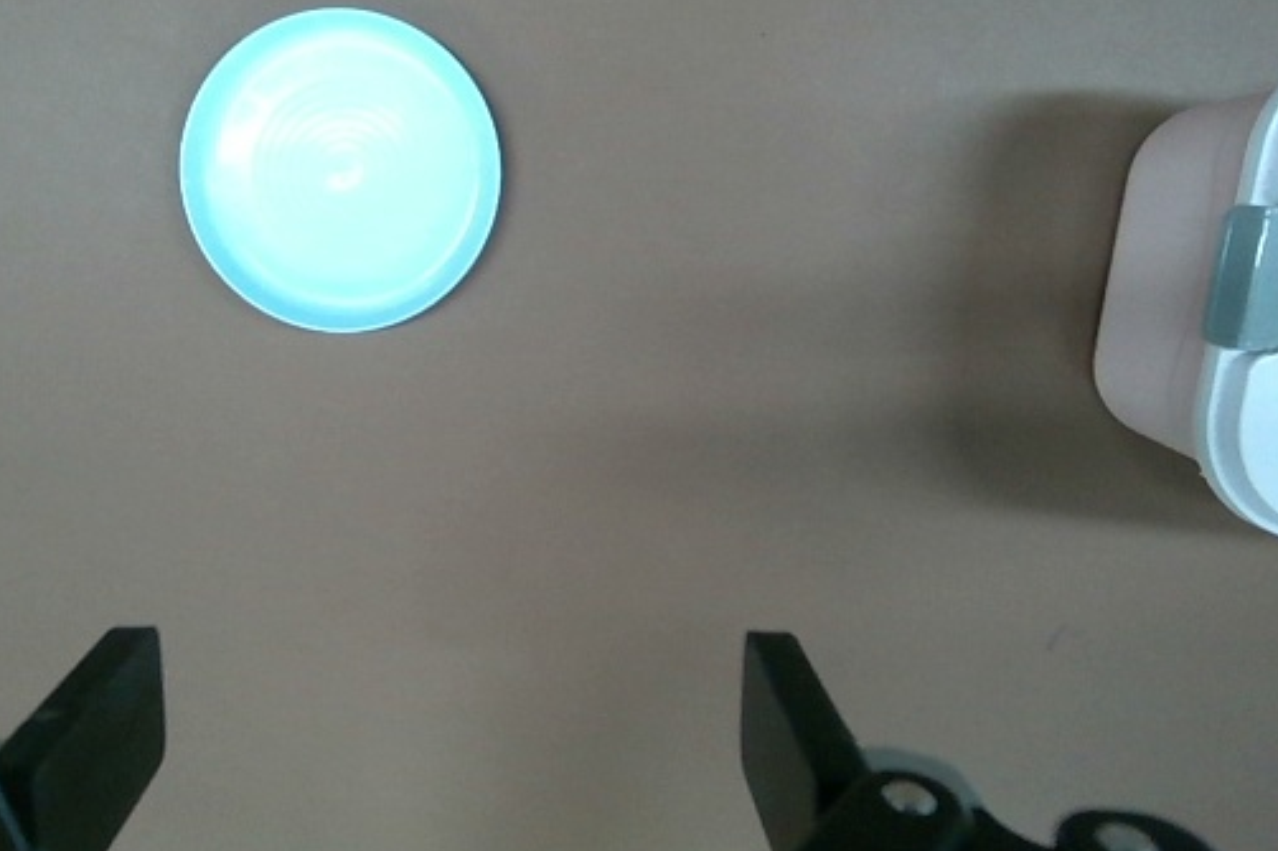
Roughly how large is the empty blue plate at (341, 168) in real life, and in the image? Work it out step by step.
Physical span ≈ 18.6 cm
Edges: (340, 8), (340, 331)
Span in pixels = 331 - 8 = 323 px
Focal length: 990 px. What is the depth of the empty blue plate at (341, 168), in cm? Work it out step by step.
Depth = focal length · physical span / span in pixels = 990 · 18.6 / 323 = 57.0 cm
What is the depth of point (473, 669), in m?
0.623
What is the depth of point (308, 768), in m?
0.632
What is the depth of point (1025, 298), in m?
0.594
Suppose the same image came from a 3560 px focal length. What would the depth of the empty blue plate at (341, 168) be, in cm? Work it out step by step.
Depth = focal length · physical span / span in pixels = 3560 · 18.6 / 323 = 205.0 cm
